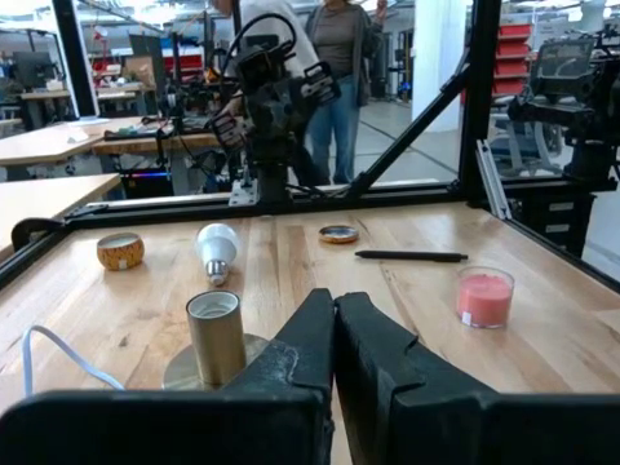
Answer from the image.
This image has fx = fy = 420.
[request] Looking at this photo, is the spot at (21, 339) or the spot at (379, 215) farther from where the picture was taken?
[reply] The spot at (379, 215).
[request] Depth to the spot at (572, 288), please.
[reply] 46.9 cm.
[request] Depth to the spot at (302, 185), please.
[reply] 79.1 cm.
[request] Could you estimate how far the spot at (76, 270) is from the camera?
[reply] 56.9 cm.
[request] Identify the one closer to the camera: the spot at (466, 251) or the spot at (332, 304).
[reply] The spot at (332, 304).
